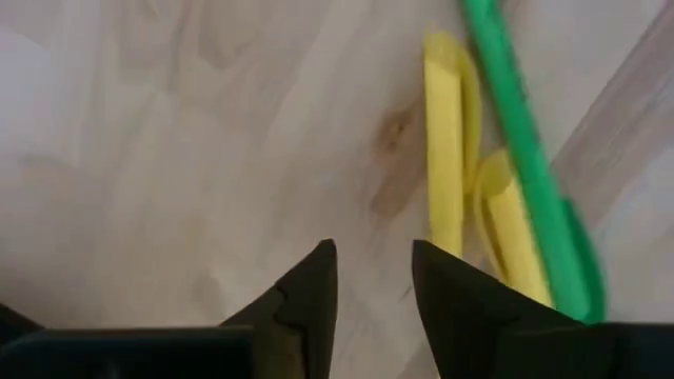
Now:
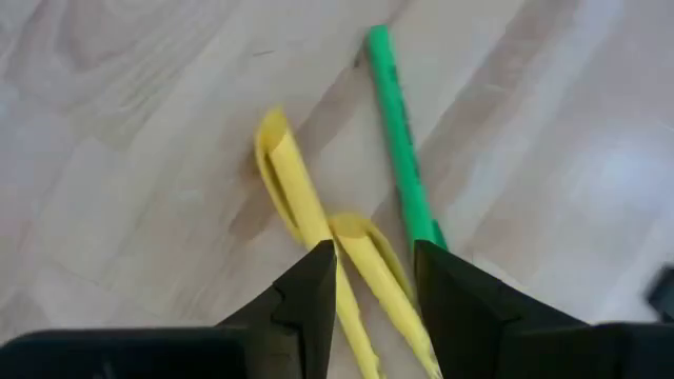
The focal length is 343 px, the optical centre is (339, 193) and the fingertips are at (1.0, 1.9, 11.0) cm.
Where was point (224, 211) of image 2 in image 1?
[364, 188]
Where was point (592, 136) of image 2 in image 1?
out of view
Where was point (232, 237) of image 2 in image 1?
[374, 215]
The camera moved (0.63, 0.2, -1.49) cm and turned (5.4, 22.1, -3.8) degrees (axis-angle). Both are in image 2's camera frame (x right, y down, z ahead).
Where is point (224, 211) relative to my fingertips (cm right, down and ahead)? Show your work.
In image 1: (364, 188)
Lens distortion: small
Without the rotation = (364, 188) rotated by (-5.4, -22.1, 3.8) degrees = (227, 218)
Parallax in y = 218 - 211 = 7 px, too small to triangulate
Estimated depth ≈ 14.2 cm
Right of the camera = (x - centre x) · depth / focal length = (224 - 339) · 14.2 / 343 = -4.8 cm
Down from the camera = (y - centre y) · depth / focal length = (211 - 193) · 14.2 / 343 = 0.7 cm
From the fingertips = (right, down, depth) - fingertips = (-4.8, 0.7, 14.2) - (1.0, 1.9, 11.0) = (-5.8, -1.2, 3.2) cm
Between the fingers? no
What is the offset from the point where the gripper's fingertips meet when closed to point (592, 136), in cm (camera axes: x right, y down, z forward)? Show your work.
In image 1: out of view, so can't triangulate
Estimated depth ≈ 18.1 cm
Right of the camera ≈ 13.5 cm
Down from the camera ≈ -3.1 cm
From the fingertips = (right, down, depth) - fingertips = (13.5, -3.1, 18.1) - (1.0, 1.9, 11.0) = (12.5, -5.0, 7.1) cm
Between the fingers? no
